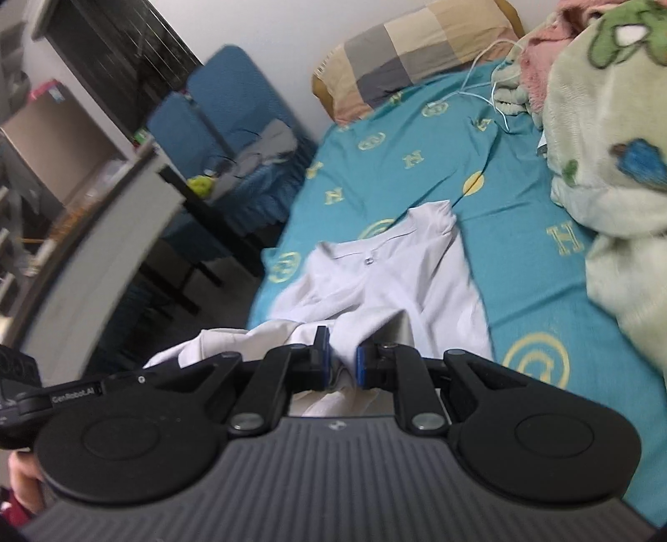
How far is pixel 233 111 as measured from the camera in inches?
50.72

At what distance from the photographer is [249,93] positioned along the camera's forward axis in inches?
48.27

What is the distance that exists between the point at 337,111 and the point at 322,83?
0.591ft

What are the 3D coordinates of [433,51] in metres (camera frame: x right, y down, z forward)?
(0.290, -0.639, 0.771)

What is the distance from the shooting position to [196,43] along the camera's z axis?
3.570 ft

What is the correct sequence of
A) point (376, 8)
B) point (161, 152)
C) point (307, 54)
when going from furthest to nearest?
1. point (161, 152)
2. point (307, 54)
3. point (376, 8)

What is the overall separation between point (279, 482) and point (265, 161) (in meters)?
1.17

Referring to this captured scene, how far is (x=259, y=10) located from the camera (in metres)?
0.95

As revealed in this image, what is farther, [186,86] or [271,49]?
[186,86]

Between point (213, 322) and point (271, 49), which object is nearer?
point (271, 49)

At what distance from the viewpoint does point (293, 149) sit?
112.4 cm

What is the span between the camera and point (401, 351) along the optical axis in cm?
9.5

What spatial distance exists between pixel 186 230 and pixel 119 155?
1044 mm

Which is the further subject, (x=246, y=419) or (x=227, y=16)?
(x=227, y=16)

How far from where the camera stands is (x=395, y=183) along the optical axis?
585 millimetres

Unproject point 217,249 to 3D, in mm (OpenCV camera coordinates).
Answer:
(-550, -47, 1333)

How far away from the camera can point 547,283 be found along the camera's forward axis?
0.987 ft

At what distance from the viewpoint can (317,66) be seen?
1.04 metres

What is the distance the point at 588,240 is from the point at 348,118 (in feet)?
2.71

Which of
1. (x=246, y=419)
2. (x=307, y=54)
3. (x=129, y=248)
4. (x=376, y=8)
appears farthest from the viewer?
(x=307, y=54)

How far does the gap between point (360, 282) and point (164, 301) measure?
178.2cm

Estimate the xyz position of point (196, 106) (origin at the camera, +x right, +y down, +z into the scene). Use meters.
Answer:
(-0.703, -0.755, 1.286)

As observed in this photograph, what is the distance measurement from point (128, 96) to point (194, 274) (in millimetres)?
1277
